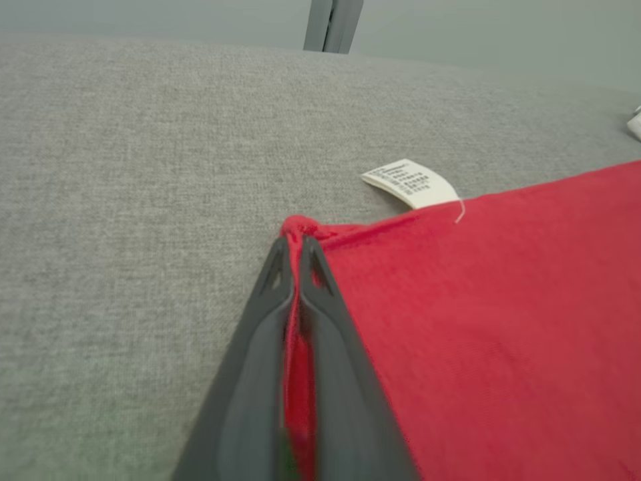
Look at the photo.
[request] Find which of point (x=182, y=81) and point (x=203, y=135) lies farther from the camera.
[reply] I'd go with point (x=182, y=81).
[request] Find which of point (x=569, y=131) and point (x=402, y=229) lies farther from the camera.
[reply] I'd go with point (x=569, y=131).
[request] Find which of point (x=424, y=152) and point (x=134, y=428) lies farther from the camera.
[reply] I'd go with point (x=424, y=152).
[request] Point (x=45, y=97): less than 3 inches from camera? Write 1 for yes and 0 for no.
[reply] 0
